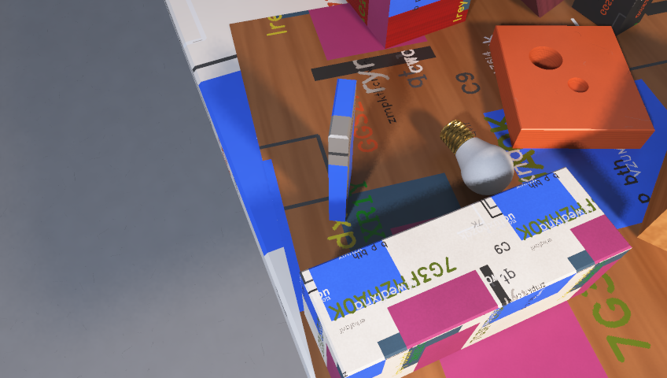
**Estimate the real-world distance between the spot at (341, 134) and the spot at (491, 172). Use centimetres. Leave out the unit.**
8.3

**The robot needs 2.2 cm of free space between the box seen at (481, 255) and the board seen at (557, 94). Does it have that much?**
Yes

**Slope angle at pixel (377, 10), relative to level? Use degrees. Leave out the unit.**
90

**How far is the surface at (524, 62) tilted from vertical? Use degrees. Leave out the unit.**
90

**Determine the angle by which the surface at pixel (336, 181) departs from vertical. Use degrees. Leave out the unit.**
0

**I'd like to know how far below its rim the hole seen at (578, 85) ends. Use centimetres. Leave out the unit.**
0.4

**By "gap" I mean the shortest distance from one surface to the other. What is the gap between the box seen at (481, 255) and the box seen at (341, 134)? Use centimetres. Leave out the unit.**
3.5

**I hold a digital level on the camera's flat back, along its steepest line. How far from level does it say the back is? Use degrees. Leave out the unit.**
33

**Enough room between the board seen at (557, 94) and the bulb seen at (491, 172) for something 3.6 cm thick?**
No

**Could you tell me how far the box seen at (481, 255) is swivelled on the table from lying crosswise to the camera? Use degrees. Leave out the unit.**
24

